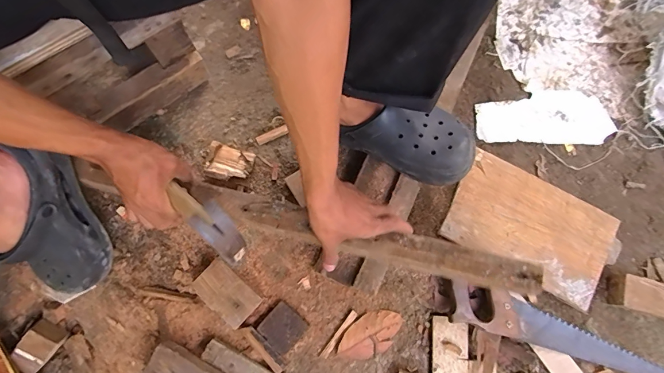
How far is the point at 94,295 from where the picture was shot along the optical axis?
594 millimetres

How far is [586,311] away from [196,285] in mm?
622

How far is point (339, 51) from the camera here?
31.0cm

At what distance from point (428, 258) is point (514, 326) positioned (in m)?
0.220

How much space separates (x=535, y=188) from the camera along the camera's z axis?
2.123ft

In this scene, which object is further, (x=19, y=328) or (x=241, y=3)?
(x=241, y=3)

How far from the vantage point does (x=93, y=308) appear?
0.590 metres

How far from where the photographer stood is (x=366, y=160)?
0.625 m

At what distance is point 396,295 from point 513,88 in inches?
17.27

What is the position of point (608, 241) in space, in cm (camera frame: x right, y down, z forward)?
(46.6, 9.3, 63.0)

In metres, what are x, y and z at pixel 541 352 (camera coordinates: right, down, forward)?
(0.333, 0.263, 0.592)

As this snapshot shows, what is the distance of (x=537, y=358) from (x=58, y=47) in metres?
0.780

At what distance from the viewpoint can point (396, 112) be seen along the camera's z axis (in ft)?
1.816

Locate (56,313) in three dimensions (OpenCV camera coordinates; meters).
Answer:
(-0.431, 0.198, 0.584)

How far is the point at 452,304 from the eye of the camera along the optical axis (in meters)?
0.604

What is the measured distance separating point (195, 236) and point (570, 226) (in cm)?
63.1

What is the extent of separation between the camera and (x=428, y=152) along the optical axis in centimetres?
54.4

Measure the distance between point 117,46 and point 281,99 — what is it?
0.187 m

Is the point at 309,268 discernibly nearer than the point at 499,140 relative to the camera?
Yes

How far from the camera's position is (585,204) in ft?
2.103

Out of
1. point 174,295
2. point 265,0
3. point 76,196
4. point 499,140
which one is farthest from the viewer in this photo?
point 499,140

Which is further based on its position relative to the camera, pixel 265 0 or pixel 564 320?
pixel 564 320

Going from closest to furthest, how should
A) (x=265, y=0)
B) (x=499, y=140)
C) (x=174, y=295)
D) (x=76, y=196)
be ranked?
1. (x=265, y=0)
2. (x=76, y=196)
3. (x=174, y=295)
4. (x=499, y=140)
